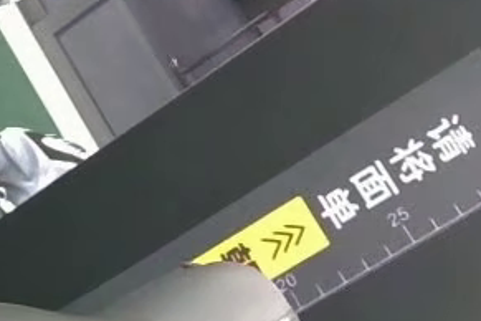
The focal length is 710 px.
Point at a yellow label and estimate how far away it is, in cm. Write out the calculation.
Location: (283, 239)
Edge pixels: (248, 227), (277, 275)
Size in the image = √((277 - 248)² + (275 - 227)²) = 56 px
True size ≈ 2.2 cm
Depth = focal length × true size / size in the image = 710 × 2.2 / 56 = 27.9 cm
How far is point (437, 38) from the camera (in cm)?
27.0
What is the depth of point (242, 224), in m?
0.287
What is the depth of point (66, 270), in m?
0.307
